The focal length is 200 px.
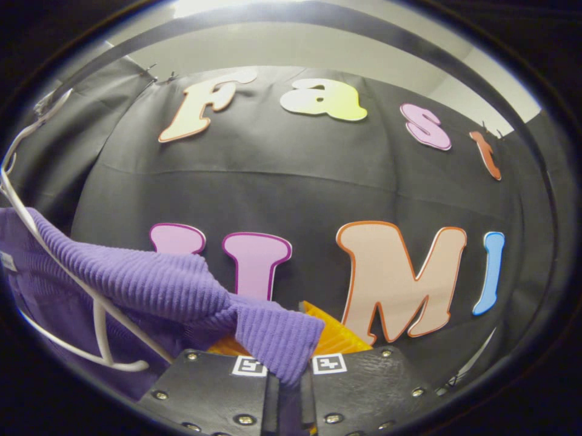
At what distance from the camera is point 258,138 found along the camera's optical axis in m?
0.405

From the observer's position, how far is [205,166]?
1.259 ft

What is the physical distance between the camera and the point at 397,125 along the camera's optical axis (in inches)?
17.69

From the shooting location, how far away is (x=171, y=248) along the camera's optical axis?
33.6 centimetres

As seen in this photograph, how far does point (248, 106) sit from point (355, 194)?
403 millimetres

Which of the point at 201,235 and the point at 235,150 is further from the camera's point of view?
the point at 235,150

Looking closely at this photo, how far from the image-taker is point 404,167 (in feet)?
1.287

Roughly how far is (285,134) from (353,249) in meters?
0.320

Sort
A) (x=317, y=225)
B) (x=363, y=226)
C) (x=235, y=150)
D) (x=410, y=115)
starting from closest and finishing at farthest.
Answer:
(x=363, y=226) < (x=317, y=225) < (x=235, y=150) < (x=410, y=115)

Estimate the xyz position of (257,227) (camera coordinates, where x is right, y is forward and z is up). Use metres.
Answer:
(-0.060, 0.349, -0.021)

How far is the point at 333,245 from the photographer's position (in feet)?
1.101

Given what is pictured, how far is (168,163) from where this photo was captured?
0.389 m

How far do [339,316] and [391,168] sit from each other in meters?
0.368

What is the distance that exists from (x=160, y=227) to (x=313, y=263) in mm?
321

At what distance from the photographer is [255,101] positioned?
46.1 cm

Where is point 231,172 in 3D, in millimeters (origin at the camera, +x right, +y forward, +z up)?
(-123, 378, 108)

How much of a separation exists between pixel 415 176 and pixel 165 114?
30.04 inches

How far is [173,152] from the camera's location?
1.311ft

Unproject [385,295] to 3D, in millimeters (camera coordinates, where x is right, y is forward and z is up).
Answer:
(174, 301, -161)

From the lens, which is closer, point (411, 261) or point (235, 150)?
point (411, 261)

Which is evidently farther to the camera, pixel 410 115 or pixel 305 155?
pixel 410 115

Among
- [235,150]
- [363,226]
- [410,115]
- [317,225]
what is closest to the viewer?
[363,226]

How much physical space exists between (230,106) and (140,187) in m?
0.350
